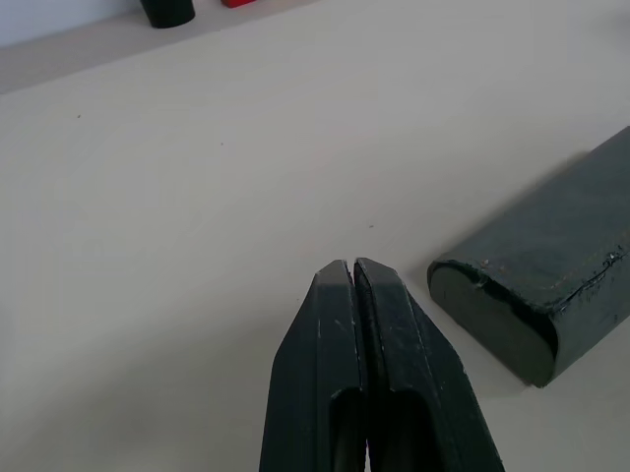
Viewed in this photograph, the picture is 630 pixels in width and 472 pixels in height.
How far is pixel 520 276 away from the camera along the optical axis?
0.12 m

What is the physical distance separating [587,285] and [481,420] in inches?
3.41

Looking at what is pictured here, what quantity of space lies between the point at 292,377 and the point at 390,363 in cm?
1.5

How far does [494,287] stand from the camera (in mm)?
126

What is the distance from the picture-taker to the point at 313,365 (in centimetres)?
6.1

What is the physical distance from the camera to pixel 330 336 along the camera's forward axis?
6.6cm

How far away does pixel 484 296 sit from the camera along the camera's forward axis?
0.13m

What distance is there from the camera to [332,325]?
0.07 meters

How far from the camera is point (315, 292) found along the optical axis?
0.08 metres

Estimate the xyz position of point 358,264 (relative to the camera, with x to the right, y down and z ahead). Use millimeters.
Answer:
(10, 6, 88)

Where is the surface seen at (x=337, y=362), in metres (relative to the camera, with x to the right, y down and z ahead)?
(0.003, 0.020, 0.061)

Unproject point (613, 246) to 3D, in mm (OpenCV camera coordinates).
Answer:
(98, 3, 127)

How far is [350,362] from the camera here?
61 mm

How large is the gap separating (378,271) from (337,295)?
0.040 feet

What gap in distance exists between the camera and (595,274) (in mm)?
121
